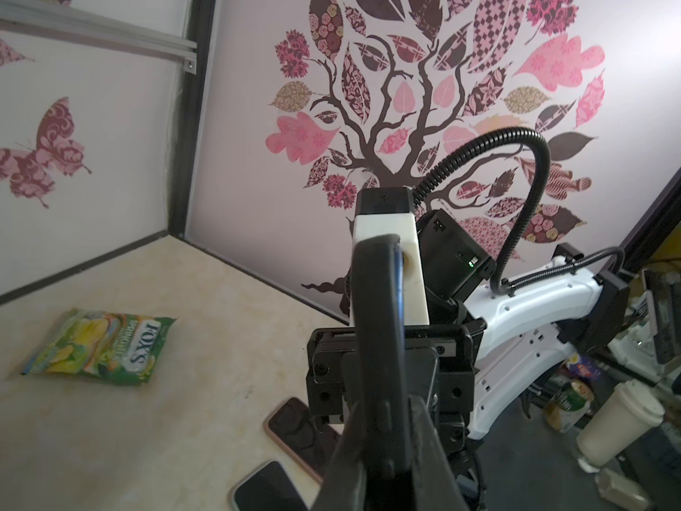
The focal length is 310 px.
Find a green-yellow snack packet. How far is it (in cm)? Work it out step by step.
Location: (106, 346)
Opposite edges: (95, 377), (101, 311)
Span in the image = sqrt((101 - 95)^2 + (377 - 311)^2) = 66 px
True span: about 10.6 cm
Depth = focal length * true span / span in the image = 310 * 10.6 / 66 = 49.8 cm
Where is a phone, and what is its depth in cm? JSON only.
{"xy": [309, 442], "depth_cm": 50.2}
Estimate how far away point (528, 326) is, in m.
0.351
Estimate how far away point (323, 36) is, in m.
0.644
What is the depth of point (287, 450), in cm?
48.4
